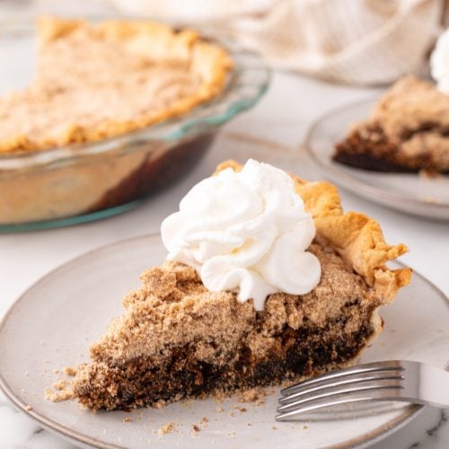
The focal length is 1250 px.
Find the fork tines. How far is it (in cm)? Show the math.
Pixel: (343, 388)
Opposite edges: (277, 408), (403, 374)
Size in pixels = √((403 − 277)² + (408 − 374)²) = 131 px
Real size ≈ 4.3 cm
Distance = focal length × real size ÷ size in pixels = 1250 × 4.3 ÷ 131 = 41.0 cm
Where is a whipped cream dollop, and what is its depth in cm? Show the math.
Pixel: (245, 234)
Opposite edges: (180, 207), (319, 265)
Size in pixels = √((319 − 180)² + (265 − 207)²) = 151 px
Real size ≈ 5.3 cm
Distance = focal length × real size ÷ size in pixels = 1250 × 5.3 ÷ 151 = 43.9 cm
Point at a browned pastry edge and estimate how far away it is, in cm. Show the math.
Pixel: (350, 234)
Opposite edges: (226, 161), (406, 285)
Size in pixels = √((406 − 226)² + (285 − 161)²) = 219 px
Real size ≈ 8.1 cm
Distance = focal length × real size ÷ size in pixels = 1250 × 8.1 ÷ 219 = 46.2 cm
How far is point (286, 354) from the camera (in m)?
0.439
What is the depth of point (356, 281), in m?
0.442
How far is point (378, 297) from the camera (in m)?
0.435
